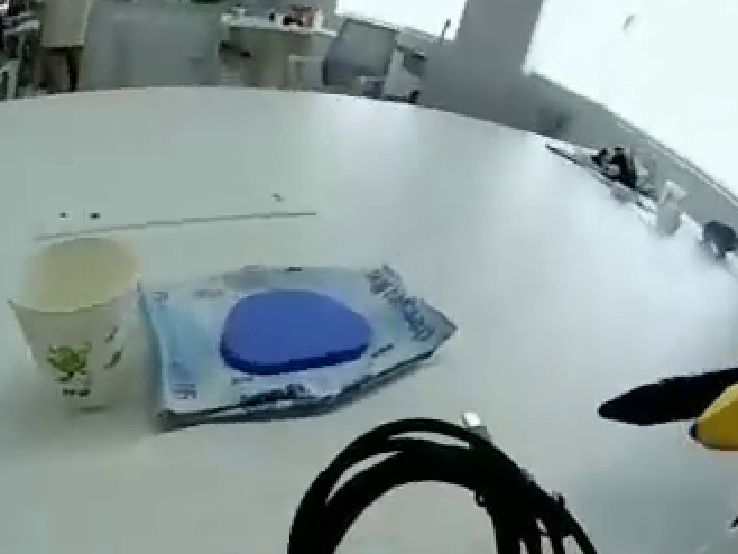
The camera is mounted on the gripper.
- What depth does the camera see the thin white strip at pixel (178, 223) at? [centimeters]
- about 42.8 cm
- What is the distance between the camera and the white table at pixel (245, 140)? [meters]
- about 0.663 m
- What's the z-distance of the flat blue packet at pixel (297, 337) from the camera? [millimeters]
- about 315 mm
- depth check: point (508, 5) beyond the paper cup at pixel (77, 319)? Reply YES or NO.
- YES
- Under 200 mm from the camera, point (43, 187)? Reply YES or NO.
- NO
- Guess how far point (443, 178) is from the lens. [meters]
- about 0.738 m
